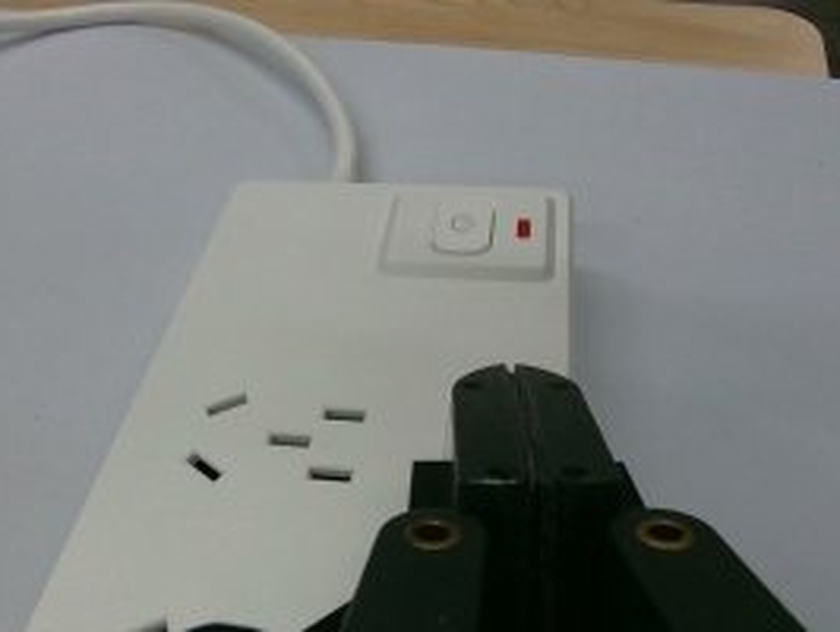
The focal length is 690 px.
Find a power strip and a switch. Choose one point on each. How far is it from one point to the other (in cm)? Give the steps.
Power strip: at (374, 289), depth ≈ 14.7 cm
Switch: at (462, 229), depth ≈ 15.5 cm
Difference in the image plane ≈ 2.4 cm
Depth difference = 15.5 − 14.7 = 0.8 cm
Distance = √(difference in the image plane² + depth difference²) = √(2.4² + 0.8²) = 2.5 cm
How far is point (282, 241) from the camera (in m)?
0.158
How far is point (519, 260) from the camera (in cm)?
14.7
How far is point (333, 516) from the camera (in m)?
0.115
